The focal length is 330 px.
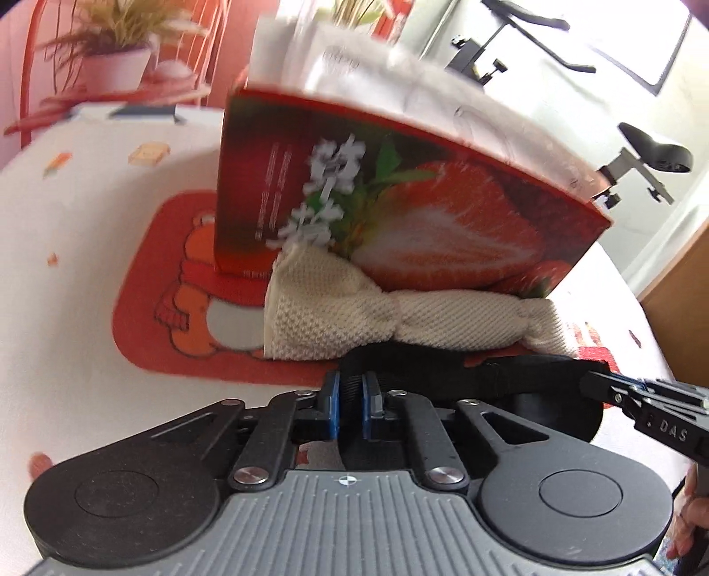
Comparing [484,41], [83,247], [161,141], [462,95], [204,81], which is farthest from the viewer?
[484,41]

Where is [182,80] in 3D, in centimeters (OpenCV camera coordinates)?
(-34.6, -45.6, 51.2)

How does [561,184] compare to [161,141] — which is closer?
[561,184]

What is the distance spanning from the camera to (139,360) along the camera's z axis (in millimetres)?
160

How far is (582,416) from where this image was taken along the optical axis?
7.24 inches

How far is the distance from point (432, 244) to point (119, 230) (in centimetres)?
23.6

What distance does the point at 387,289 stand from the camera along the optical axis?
0.798 feet

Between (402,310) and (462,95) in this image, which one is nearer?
(462,95)

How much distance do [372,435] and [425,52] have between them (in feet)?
5.006

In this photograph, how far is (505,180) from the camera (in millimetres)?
179

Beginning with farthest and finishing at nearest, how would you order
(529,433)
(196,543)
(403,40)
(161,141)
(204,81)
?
(403,40)
(204,81)
(161,141)
(529,433)
(196,543)

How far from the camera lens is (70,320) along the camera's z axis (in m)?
0.154

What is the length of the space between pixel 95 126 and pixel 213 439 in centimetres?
45.5

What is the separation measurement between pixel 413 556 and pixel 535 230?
23.7cm

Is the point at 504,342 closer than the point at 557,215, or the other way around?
the point at 557,215

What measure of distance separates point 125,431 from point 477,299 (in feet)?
0.806

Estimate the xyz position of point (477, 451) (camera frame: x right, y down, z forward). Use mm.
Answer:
(32, 38, 73)

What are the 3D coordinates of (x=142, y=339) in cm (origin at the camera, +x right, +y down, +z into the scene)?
(-12.2, 2.3, 16.9)

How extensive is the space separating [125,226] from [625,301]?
704mm

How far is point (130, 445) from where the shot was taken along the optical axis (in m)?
0.060

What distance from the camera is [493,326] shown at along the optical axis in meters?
0.233

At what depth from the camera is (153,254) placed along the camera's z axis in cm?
20.8

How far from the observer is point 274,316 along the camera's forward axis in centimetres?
17.3
